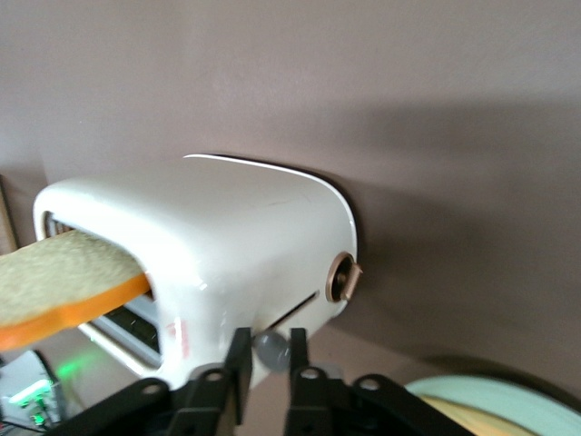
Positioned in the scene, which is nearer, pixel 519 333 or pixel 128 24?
pixel 519 333

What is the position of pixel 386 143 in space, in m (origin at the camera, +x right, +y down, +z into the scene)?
(0.068, -0.056, 0.260)

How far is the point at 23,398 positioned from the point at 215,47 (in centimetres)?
107.3

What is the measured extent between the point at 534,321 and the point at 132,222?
0.861 ft

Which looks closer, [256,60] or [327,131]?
[327,131]

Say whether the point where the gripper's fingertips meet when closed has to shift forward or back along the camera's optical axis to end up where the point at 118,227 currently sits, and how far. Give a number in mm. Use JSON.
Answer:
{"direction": "forward", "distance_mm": 44}

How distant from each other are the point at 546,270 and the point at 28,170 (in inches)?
33.02

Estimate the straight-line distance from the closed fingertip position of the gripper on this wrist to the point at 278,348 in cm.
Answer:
2.8

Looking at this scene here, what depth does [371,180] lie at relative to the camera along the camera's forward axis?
0.898ft

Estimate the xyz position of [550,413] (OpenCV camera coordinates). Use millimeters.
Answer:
(174, 132, 235)

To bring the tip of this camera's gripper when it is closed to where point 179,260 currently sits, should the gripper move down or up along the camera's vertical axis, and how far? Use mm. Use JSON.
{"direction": "up", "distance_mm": 32}

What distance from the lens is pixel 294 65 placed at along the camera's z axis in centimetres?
28.8

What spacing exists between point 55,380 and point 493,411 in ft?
3.665

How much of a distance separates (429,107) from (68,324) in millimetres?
258

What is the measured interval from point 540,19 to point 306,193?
0.560 feet

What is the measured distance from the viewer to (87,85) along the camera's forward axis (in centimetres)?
48.1

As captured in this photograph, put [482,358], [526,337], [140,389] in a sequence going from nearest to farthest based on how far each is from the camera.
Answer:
1. [140,389]
2. [526,337]
3. [482,358]

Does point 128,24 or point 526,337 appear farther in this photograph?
point 128,24

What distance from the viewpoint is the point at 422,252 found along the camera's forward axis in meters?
0.265

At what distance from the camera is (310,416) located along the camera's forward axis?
0.265ft

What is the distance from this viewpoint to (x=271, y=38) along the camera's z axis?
29.5cm

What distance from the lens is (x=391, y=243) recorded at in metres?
0.278

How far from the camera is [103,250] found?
23.7cm

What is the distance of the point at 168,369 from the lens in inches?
8.08

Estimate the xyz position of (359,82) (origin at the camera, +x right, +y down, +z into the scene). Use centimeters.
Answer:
(4.9, -10.2, 26.0)

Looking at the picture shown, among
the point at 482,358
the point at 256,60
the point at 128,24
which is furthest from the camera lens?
the point at 128,24

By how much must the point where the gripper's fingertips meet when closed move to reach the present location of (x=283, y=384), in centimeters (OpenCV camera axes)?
(-0.3, 13.8, 24.6)
